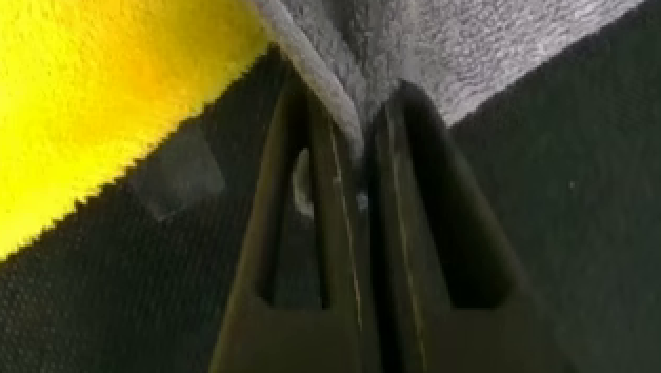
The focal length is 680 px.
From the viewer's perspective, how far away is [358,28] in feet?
0.44

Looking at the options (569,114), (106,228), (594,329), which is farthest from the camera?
(594,329)

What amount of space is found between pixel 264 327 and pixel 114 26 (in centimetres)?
6.6

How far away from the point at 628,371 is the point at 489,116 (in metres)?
0.10

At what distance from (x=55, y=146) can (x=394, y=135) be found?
60mm

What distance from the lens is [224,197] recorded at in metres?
0.15

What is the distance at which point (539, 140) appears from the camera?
190mm

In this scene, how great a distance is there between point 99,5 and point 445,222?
7.0 centimetres

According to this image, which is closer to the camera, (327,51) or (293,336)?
(293,336)

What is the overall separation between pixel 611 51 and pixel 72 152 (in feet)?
0.49

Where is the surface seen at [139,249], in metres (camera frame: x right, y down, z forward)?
(-0.040, 0.013, 0.139)

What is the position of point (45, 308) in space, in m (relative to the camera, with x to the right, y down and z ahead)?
(-0.058, 0.025, 0.132)

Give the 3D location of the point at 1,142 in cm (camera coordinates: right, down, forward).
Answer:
(-5.7, -0.8, 11.2)

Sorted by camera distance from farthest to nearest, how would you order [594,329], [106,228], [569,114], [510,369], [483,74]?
[594,329] → [569,114] → [483,74] → [106,228] → [510,369]

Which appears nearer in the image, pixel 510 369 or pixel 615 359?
pixel 510 369

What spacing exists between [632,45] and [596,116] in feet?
0.07

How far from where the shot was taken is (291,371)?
7.9cm

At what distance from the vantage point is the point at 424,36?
153mm

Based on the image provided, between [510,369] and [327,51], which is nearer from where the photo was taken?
[510,369]

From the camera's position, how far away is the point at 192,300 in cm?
14.7

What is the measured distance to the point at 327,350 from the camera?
81 mm

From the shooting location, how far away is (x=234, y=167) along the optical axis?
146 millimetres

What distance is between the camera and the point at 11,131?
113 millimetres
